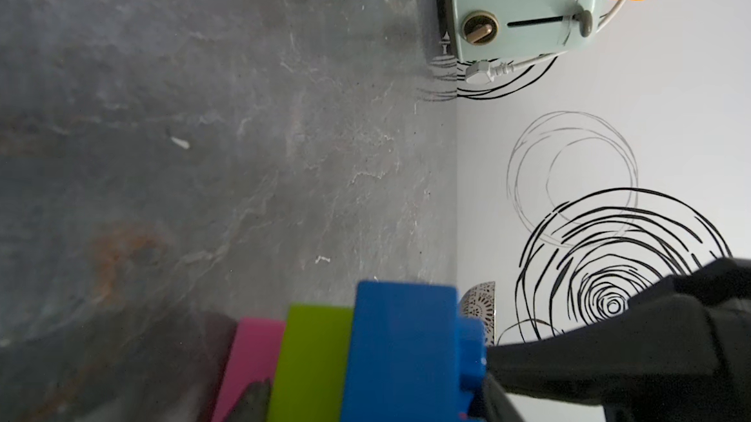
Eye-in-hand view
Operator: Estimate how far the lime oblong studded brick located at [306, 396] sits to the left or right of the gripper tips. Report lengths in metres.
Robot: Left 0.012 metres
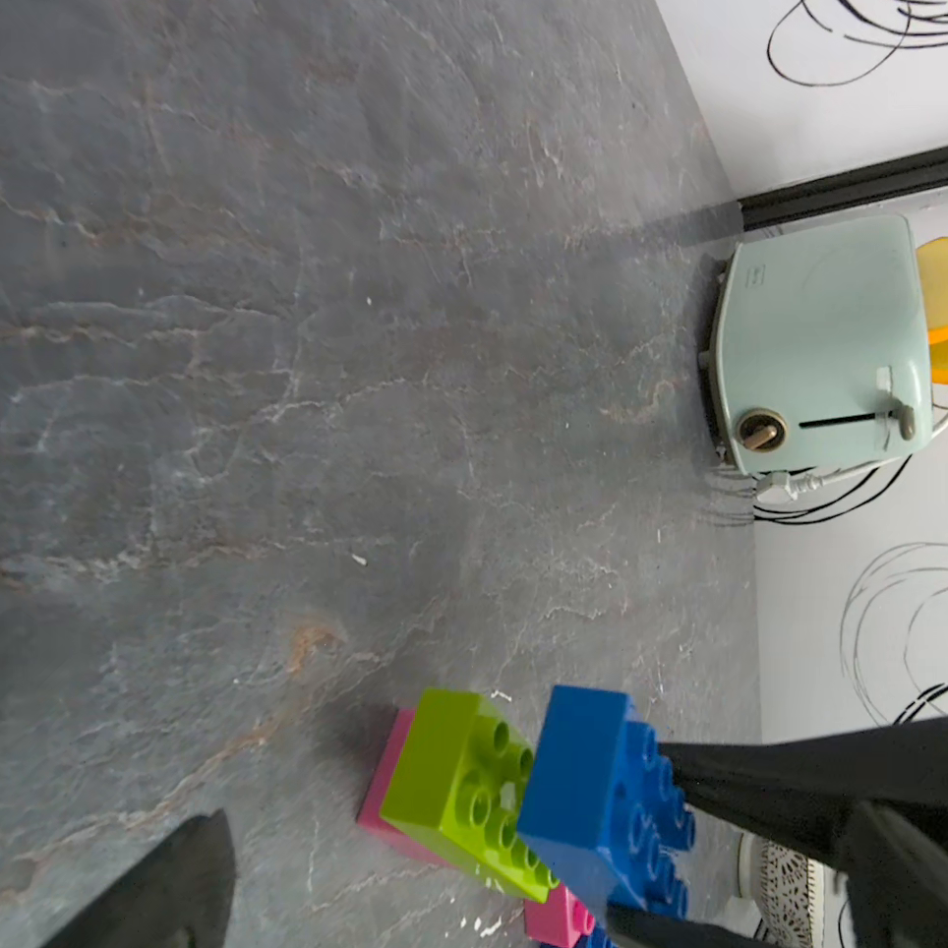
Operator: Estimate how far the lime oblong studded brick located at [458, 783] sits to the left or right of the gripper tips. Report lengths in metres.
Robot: Left 0.018 metres
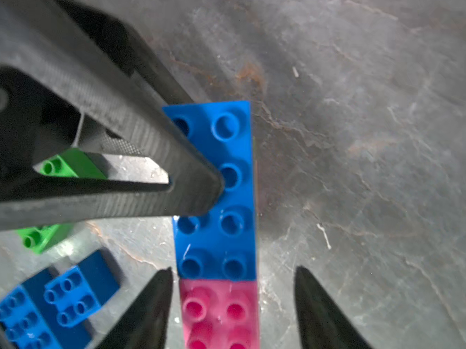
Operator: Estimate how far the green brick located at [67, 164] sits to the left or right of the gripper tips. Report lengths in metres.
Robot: Left 0.106 metres
